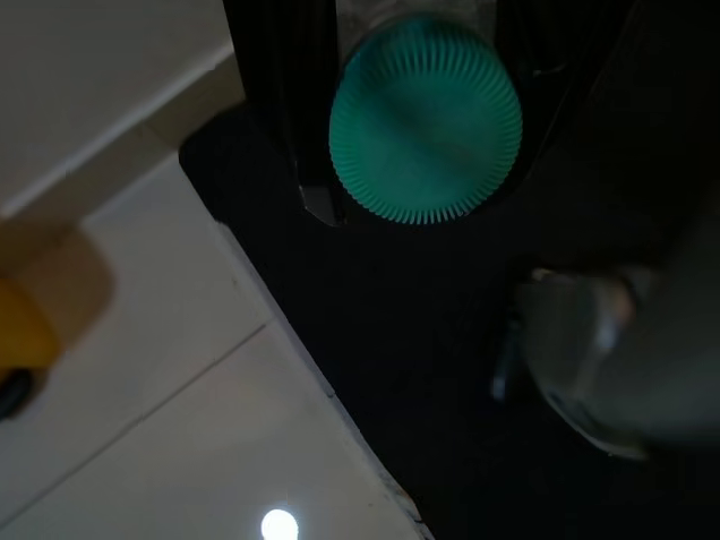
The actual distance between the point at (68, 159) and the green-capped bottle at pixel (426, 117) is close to 606mm.
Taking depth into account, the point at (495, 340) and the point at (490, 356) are 17mm apart.
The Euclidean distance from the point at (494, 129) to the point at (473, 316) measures 430mm.
